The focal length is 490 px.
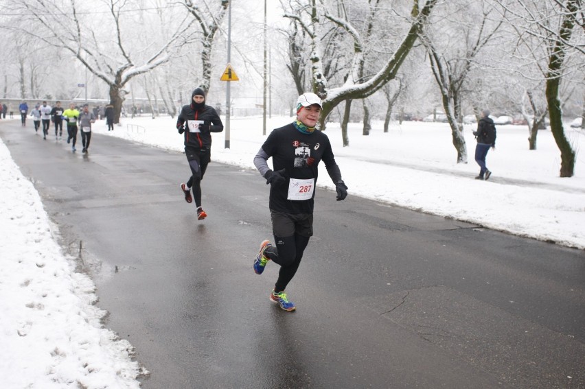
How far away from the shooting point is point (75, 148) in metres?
19.3

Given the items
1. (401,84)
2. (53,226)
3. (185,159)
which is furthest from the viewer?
(401,84)

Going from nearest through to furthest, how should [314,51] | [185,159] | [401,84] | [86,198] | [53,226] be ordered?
[53,226] → [86,198] → [185,159] → [314,51] → [401,84]

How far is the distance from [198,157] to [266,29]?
55.1 feet

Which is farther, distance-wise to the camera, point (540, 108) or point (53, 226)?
point (540, 108)

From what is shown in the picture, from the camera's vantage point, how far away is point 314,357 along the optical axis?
3686 mm

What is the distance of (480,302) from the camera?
4.89m

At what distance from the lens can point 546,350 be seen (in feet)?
12.7

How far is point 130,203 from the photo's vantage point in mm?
9258

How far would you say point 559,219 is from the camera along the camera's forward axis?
8.78 meters

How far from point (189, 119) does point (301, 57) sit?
18.2 metres

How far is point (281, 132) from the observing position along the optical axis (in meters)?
4.42

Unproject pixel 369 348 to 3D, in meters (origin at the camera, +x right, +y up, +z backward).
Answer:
(0.61, -1.21, -3.83)

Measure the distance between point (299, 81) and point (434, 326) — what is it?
23.2 meters

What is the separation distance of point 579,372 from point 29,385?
3.72 meters

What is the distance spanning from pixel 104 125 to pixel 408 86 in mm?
26117

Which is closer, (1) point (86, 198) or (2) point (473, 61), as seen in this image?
(1) point (86, 198)

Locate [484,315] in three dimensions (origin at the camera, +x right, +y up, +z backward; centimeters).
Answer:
(178, -113, -454)

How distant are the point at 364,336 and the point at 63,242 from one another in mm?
4410

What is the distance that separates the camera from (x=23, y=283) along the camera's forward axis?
179 inches

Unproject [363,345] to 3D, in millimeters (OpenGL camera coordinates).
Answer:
(565, -1201, -3883)

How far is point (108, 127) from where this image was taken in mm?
36312
